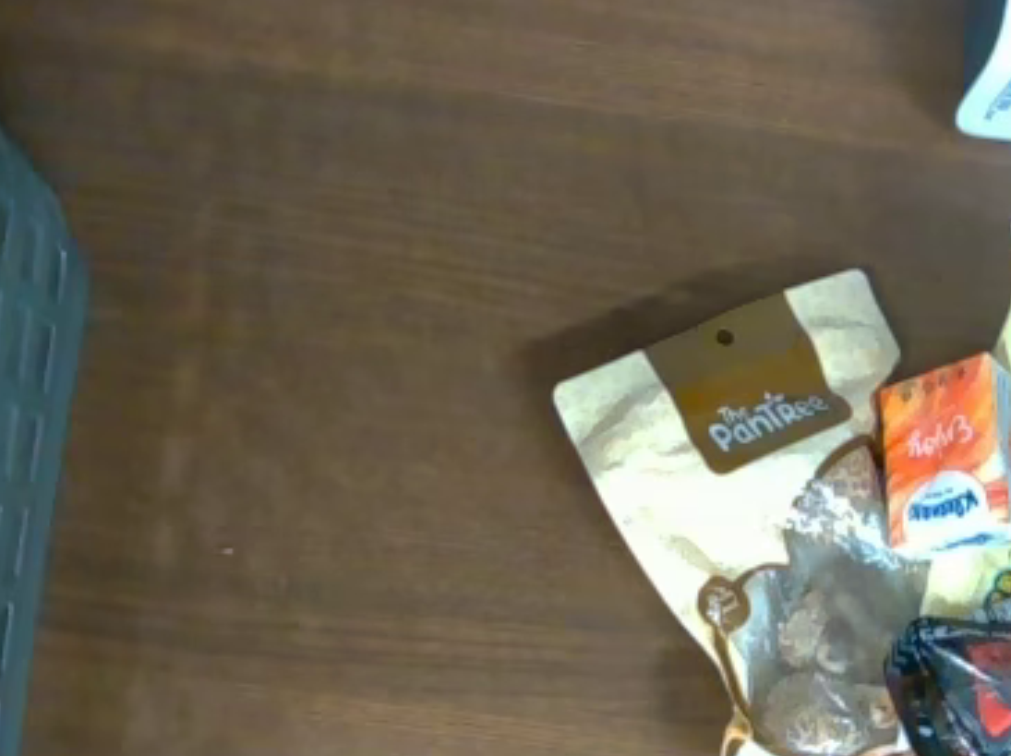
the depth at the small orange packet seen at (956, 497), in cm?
About 35.1 cm

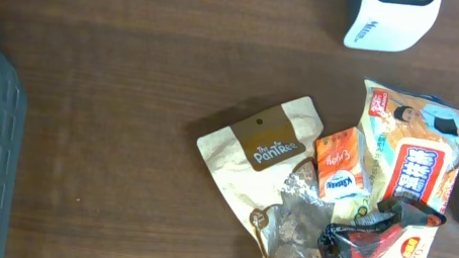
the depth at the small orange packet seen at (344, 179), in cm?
About 35.1 cm

